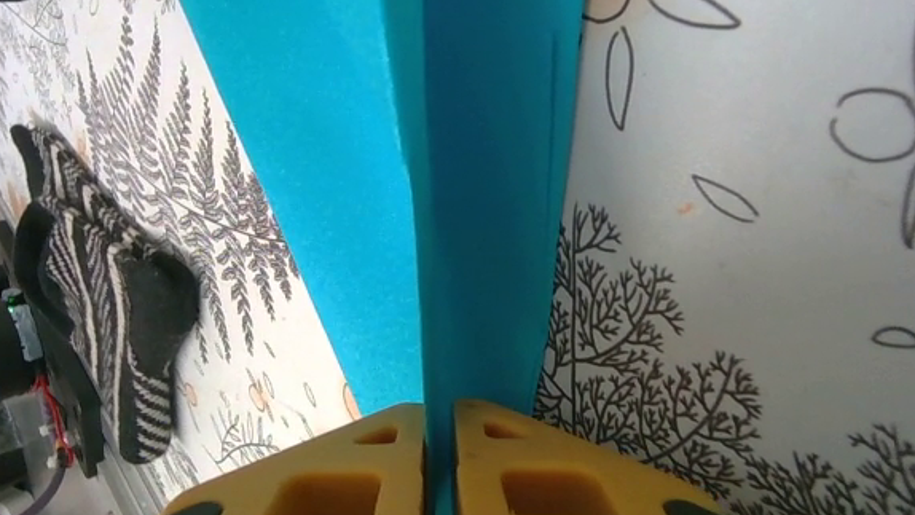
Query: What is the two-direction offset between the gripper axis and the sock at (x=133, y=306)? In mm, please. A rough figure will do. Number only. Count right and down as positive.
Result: (-95, 43)
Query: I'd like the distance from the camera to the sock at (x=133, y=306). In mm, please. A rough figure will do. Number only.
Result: 194
